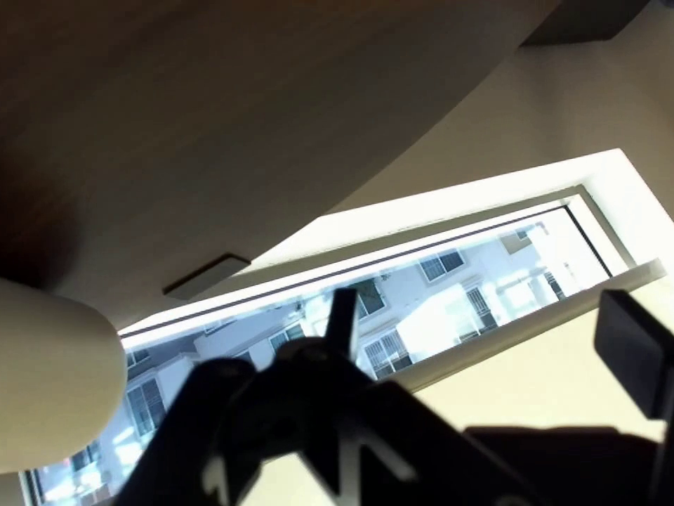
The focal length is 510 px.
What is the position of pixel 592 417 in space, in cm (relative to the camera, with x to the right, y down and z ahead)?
(44.1, 28.4, 85.3)

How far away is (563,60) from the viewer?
1.182 metres

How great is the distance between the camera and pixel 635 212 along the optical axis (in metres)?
1.111

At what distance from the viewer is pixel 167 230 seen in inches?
10.59

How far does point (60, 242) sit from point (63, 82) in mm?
100

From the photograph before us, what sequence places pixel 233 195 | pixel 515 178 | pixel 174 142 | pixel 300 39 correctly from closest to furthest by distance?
pixel 300 39 < pixel 174 142 < pixel 233 195 < pixel 515 178

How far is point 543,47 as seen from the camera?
117.7 cm

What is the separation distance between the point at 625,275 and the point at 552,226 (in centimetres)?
24.0

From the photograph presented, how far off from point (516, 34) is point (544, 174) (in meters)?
0.879

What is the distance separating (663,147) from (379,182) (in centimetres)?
74.8

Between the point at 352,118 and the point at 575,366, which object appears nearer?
the point at 352,118

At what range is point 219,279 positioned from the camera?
349 millimetres

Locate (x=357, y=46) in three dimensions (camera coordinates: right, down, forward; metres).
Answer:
(0.008, -0.080, 0.198)

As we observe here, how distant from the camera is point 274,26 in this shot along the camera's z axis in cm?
17.4

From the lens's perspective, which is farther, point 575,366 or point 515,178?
point 515,178

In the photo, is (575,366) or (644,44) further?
(644,44)

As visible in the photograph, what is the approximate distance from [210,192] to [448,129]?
0.788 m

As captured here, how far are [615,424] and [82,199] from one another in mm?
923

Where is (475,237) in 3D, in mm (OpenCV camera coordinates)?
(311, -34, 1133)

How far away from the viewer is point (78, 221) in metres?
0.233

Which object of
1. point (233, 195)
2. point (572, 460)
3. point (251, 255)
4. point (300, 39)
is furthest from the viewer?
point (251, 255)

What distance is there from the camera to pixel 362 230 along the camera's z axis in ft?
3.009

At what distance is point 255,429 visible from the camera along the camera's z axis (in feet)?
0.374
